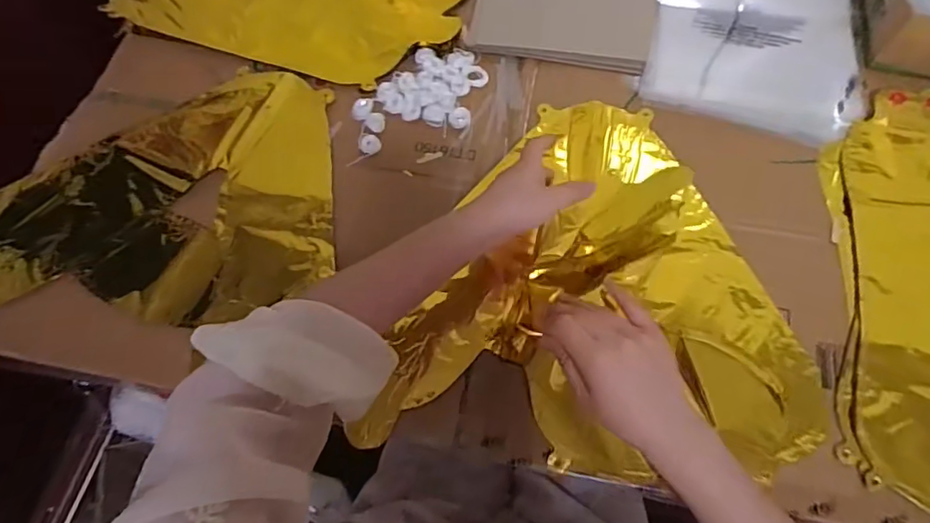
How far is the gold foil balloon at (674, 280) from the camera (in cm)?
50.0
